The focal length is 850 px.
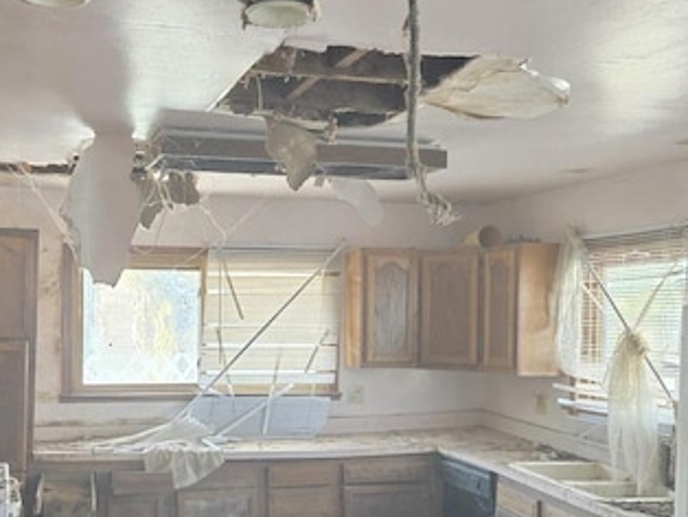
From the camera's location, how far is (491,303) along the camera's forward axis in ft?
15.8

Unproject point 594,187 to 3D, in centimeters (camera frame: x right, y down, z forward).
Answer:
(124, -34, 457)

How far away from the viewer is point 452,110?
2.91 m

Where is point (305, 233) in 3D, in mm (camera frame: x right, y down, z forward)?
(-241, -147, 5206)

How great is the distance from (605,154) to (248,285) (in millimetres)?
2138

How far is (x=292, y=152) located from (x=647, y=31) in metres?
1.17

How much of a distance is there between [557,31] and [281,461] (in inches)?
116

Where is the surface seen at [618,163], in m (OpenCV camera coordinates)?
(1.20, -0.41, 4.07)

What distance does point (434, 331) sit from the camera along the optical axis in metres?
5.04

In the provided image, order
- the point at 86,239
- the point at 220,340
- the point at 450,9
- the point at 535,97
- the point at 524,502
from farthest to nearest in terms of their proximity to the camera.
the point at 220,340, the point at 524,502, the point at 86,239, the point at 535,97, the point at 450,9

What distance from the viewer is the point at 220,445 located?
4532 millimetres

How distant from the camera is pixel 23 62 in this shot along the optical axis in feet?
7.42

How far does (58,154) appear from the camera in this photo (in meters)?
3.63

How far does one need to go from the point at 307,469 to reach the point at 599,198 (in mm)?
2033

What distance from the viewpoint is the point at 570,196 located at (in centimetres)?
477

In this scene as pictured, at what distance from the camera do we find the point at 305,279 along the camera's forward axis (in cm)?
518

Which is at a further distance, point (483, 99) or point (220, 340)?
point (220, 340)

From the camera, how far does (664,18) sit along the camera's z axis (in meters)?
2.09

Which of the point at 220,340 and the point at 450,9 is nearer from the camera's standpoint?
the point at 450,9

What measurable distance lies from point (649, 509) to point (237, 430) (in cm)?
230

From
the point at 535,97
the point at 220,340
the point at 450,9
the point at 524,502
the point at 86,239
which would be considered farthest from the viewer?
the point at 220,340

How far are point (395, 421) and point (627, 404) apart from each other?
5.74 ft

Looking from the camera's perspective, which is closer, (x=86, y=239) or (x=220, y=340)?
(x=86, y=239)
